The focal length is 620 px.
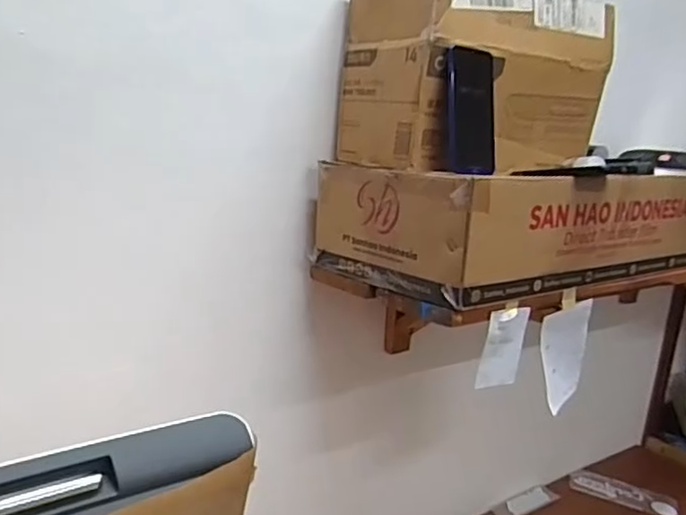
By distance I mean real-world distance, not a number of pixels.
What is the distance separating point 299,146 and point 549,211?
0.363 meters

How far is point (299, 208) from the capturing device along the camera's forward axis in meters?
0.950

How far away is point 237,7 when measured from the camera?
2.654 ft

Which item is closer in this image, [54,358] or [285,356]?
[54,358]

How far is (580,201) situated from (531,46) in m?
0.222

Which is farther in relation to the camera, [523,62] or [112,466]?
[523,62]

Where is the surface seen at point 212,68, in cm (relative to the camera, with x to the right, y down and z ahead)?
(-17.1, -24.5, 82.2)

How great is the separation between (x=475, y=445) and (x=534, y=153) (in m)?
0.741

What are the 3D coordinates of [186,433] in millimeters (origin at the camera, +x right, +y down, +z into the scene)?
(-153, 172, 589)

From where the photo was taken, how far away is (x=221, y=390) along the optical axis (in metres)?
0.979

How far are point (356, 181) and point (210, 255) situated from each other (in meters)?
0.244

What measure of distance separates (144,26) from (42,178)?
22.8 centimetres

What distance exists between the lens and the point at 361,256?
0.854 metres

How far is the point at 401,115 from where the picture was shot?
0.819 metres

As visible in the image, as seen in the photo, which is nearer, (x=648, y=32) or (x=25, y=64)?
(x=25, y=64)

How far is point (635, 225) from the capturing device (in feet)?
3.088

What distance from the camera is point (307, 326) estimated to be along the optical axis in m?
1.021

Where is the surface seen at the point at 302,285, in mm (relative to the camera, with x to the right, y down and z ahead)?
(-65, 45, 979)

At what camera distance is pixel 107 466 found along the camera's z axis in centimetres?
53.9

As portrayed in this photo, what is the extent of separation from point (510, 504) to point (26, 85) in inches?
51.82

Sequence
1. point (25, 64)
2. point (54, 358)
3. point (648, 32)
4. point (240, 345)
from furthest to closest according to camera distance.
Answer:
point (648, 32), point (240, 345), point (54, 358), point (25, 64)

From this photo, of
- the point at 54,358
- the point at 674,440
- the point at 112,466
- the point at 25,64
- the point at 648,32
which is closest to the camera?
the point at 112,466

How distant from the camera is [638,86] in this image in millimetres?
1500
